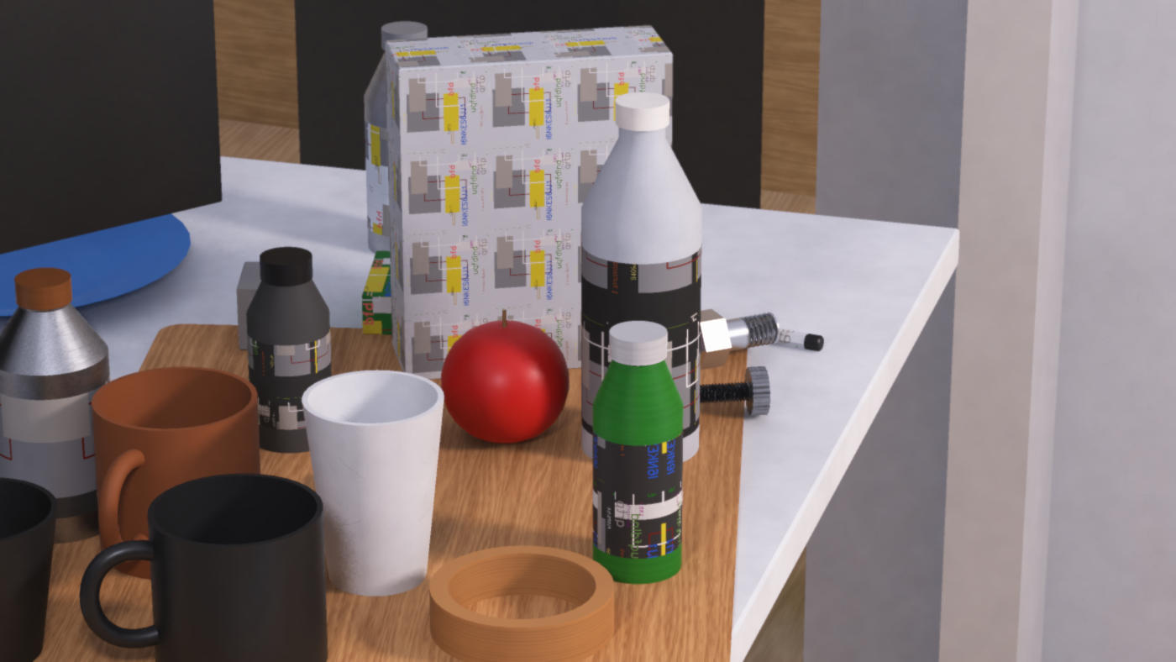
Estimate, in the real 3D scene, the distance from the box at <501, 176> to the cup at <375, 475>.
approx. 1.0 feet
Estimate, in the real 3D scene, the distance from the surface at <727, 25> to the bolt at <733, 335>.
approx. 6.5 feet
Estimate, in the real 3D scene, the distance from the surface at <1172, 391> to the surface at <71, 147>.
approx. 4.5 feet
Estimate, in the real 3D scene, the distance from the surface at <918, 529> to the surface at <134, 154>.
approx. 4.4 feet
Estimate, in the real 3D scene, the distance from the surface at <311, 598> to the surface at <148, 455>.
approx. 0.5 feet
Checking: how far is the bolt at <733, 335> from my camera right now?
approx. 6.6 feet
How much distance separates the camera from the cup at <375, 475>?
approx. 5.5 feet
